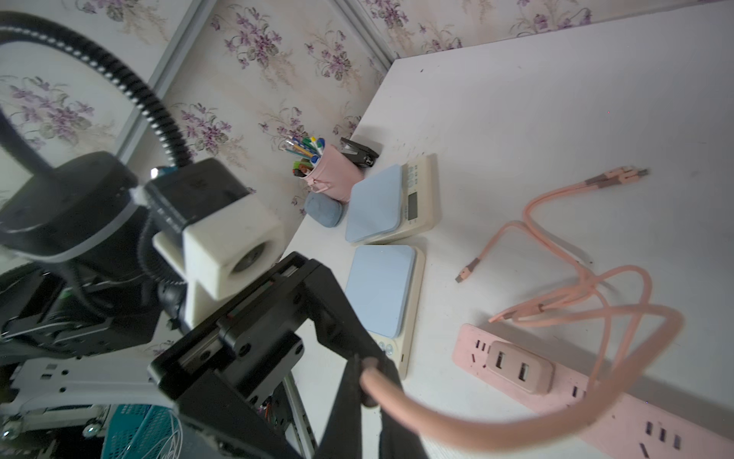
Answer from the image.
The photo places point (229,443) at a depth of 0.102 metres.
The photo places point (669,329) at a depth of 0.210 metres.
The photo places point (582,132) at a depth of 0.312 metres.
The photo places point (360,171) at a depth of 0.605 metres.
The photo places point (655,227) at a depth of 0.238 metres.
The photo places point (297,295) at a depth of 0.156 metres.
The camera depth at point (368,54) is 0.720 metres.
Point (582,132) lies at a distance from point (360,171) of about 0.405 metres.
